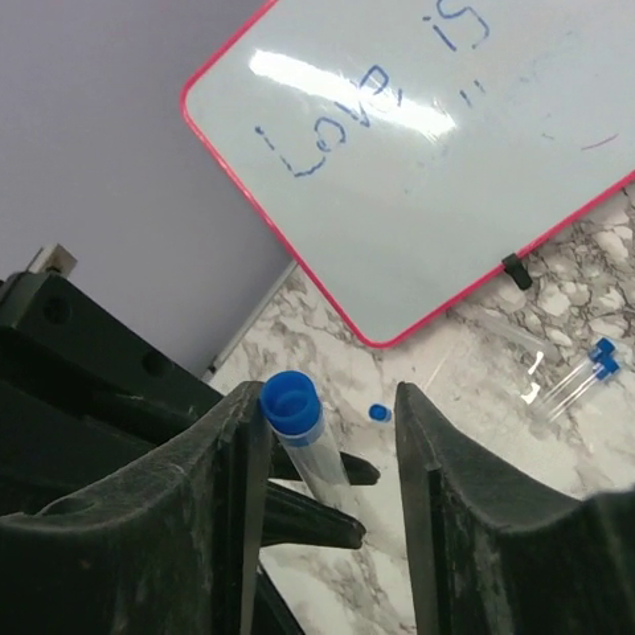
- If the end effector travels 60 centimeters straight along where it's pointed, does it stop short of the whiteboard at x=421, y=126?
A) Yes B) No
- B)
- From this vantage point, how far off is the blue cap at x=289, y=396?
A) 12.9 centimeters B) 8.0 centimeters
- A)
- can u tell if the whiteboard is left or right of gripper
A) left B) right
- B)
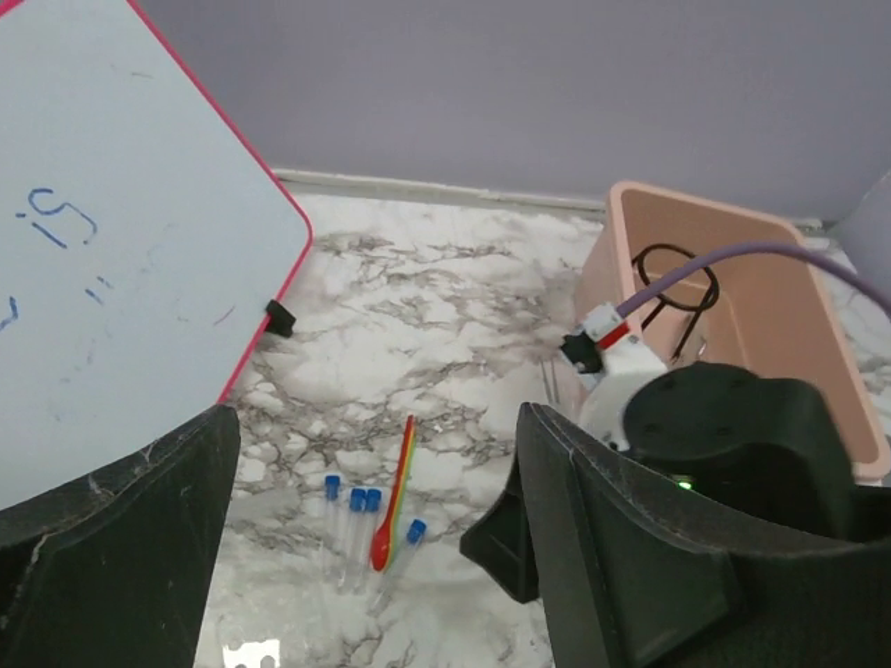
- If the end effector travels 50 centimeters straight along where it's pointed, does it stop short of the whiteboard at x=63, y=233?
A) Yes B) No
- B)
- can u tell if the whiteboard is left or right of gripper
A) right B) left
- B)
